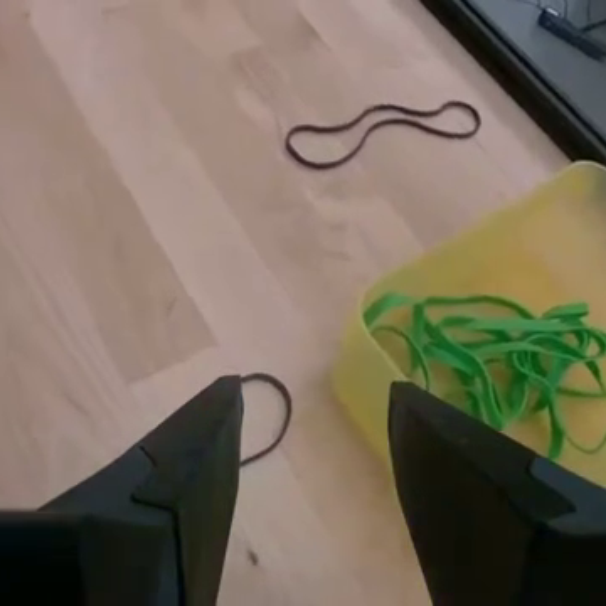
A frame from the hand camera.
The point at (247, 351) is 0.0 centimeters above the table.
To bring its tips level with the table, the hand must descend 14.4 centimeters.
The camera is 24.5 centimeters above the table.
